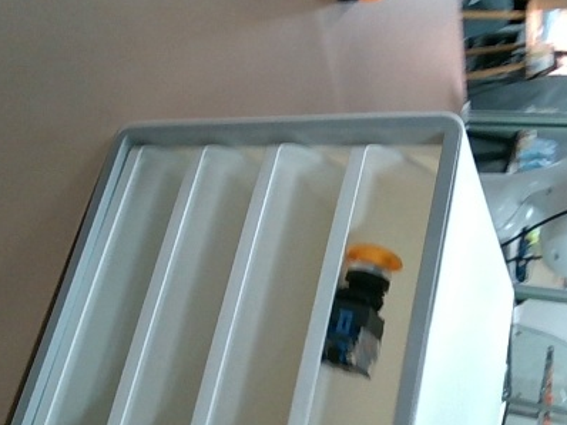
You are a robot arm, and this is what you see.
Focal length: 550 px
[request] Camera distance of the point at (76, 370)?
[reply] Close to 42.3 cm.
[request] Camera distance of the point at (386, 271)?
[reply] Close to 34.6 cm.
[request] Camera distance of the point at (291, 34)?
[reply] Close to 71.4 cm.
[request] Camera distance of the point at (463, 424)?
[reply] Close to 38.3 cm.
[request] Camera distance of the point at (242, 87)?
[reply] Close to 63.3 cm.
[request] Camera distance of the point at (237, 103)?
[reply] Close to 62.4 cm.
